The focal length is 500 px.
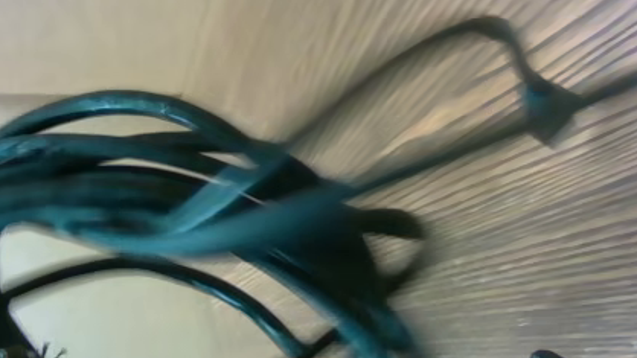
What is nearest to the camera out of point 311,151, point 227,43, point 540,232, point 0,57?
point 540,232

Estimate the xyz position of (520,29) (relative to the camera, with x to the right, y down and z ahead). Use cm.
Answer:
(9.0, -6.7, 22.9)

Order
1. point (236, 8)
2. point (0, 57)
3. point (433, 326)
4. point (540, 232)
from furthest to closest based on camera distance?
1. point (0, 57)
2. point (236, 8)
3. point (433, 326)
4. point (540, 232)

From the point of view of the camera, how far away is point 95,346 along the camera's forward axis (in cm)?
82.4

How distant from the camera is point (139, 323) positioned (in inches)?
34.08

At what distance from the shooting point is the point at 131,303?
0.87 metres

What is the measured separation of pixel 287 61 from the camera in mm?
470

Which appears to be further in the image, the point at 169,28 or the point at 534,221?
the point at 169,28

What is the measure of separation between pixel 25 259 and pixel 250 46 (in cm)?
56.9

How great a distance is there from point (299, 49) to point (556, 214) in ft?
0.93

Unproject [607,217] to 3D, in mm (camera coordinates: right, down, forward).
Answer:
(112, 15, 200)

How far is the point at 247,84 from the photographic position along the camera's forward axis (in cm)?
58.8

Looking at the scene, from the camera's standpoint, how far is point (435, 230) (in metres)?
0.30

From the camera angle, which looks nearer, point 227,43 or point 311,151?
point 311,151

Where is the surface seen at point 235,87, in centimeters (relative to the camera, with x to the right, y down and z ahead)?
(-10.8, -11.7, 63.5)

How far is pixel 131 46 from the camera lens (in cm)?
78.2

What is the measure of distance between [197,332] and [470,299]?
0.73m

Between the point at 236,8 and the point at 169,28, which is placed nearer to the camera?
the point at 236,8

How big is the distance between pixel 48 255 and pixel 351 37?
0.71 metres

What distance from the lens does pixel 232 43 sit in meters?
0.62

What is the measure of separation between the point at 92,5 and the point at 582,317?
2.283 ft

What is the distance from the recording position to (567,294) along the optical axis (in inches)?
8.61

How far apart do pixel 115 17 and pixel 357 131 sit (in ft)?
1.68
